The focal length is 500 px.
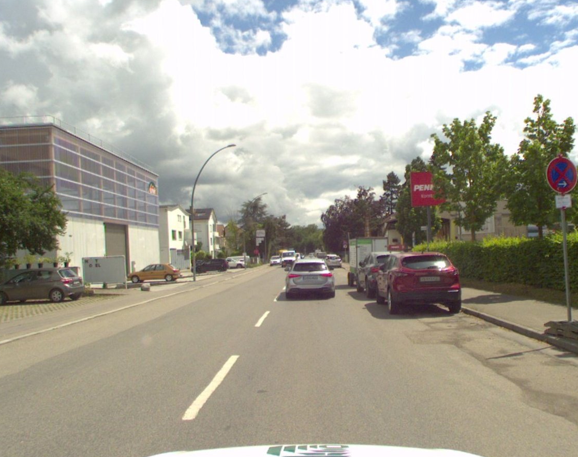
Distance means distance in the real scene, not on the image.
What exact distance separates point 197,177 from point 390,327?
2911 cm

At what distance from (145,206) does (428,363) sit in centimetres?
5571

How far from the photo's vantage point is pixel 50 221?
24.7 metres

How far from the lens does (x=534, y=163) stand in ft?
50.1

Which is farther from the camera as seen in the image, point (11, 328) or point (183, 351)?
point (11, 328)

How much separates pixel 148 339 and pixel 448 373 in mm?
6134

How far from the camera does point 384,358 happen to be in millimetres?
7322

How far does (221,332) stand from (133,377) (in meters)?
3.86

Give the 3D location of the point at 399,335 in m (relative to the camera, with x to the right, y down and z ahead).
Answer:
(2.15, 2.06, 9.58)

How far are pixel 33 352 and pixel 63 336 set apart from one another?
2143 mm

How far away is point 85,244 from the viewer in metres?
42.5

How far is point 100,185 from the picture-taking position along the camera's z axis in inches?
1832

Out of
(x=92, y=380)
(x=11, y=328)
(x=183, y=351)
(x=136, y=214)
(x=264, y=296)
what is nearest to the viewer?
(x=92, y=380)

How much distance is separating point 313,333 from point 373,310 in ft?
14.0

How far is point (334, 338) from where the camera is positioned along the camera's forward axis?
935cm

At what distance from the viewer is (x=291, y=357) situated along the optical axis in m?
7.69

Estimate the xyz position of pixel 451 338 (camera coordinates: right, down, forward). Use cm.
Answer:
(296, 198, 894)

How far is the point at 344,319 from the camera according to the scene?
12177mm

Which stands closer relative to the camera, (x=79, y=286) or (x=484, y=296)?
(x=484, y=296)

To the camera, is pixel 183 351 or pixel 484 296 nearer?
pixel 183 351

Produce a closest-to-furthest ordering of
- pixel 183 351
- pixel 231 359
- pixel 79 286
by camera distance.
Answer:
pixel 231 359 < pixel 183 351 < pixel 79 286

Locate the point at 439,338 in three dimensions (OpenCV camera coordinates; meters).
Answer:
(2.75, 1.99, 9.00)

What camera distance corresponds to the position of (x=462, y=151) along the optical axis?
22034 millimetres
